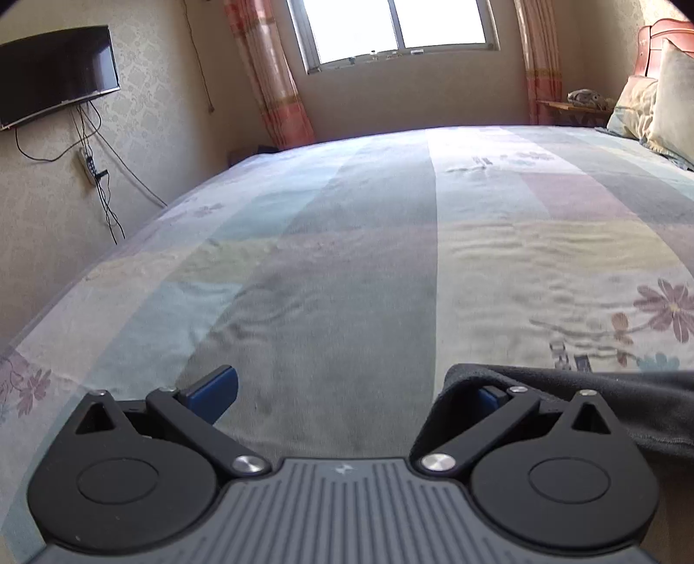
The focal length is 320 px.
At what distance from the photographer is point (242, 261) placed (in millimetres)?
464

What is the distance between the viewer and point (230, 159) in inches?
88.07

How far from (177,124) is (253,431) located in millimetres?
2129

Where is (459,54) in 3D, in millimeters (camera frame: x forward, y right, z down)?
(1674, 802, -1647)

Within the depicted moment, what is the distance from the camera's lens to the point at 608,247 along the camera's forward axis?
30.2 centimetres

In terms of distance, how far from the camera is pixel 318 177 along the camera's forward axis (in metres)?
0.770

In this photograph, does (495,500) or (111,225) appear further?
(111,225)

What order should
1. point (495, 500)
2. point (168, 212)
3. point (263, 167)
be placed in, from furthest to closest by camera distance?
point (263, 167)
point (168, 212)
point (495, 500)

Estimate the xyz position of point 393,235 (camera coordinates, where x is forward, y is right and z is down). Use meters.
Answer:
(0.425, 0.067, -0.077)

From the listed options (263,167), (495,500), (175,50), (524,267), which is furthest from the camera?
(175,50)

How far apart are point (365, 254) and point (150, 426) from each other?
34.0 centimetres

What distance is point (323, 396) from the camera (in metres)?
0.237

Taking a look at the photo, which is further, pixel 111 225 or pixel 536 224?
pixel 111 225

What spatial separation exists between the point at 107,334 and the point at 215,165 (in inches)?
80.49

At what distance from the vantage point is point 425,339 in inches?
10.33

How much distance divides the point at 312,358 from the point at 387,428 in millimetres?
97

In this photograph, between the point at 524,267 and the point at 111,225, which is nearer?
the point at 524,267

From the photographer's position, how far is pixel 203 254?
52.0 centimetres

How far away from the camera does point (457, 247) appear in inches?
14.44

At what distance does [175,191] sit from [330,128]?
1.190 metres

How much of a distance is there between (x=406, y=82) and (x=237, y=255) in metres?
2.076

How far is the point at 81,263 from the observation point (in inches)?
44.14

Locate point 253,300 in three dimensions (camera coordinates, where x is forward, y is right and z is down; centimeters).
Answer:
(37.0, -10.5, 0.9)
